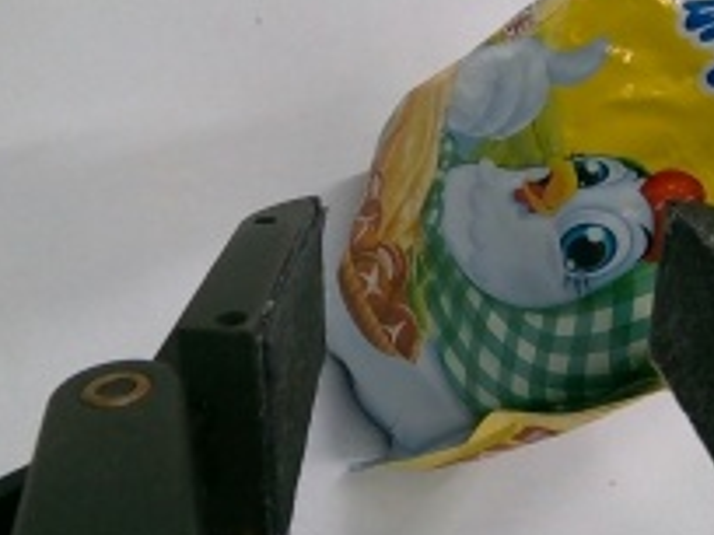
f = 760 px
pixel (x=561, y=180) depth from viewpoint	5.2 inches
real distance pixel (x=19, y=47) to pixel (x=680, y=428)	8.7 inches
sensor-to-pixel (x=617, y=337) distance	5.0 inches
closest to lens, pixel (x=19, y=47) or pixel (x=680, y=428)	pixel (x=19, y=47)
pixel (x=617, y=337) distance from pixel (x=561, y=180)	1.2 inches
